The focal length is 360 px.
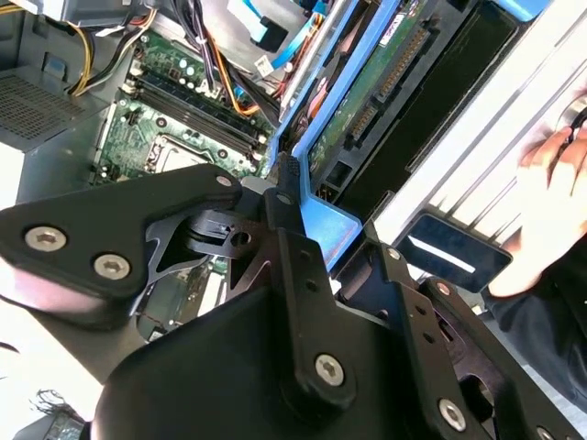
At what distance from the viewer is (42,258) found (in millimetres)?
61

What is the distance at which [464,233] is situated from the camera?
481mm

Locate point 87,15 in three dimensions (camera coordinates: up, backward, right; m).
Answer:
(0.139, -0.246, -0.140)

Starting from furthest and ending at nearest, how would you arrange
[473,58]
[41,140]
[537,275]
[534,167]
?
1. [537,275]
2. [534,167]
3. [41,140]
4. [473,58]

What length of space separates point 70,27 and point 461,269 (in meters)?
0.556

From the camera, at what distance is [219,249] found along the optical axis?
4.22 inches

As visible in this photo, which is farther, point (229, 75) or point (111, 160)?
point (111, 160)

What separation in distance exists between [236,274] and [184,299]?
0.361 meters

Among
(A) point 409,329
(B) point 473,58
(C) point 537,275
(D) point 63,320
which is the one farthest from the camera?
(C) point 537,275

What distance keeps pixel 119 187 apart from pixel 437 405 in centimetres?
8.2

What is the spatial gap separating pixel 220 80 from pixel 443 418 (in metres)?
0.352

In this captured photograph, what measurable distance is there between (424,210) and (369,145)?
0.366 meters

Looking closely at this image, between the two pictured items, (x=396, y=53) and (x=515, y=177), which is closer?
(x=396, y=53)

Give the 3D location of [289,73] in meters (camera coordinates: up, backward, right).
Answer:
(0.127, -0.320, -0.003)

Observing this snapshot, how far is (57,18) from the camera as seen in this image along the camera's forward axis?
224 mm

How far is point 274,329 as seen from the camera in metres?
0.073

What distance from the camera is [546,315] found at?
0.561 m

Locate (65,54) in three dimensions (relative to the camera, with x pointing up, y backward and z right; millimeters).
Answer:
(172, -376, -238)

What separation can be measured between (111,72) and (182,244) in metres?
0.349

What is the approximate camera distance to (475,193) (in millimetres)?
465

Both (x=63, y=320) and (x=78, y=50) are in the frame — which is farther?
(x=78, y=50)

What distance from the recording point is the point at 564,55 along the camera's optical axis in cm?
38.3

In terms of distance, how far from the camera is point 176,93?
0.377 m
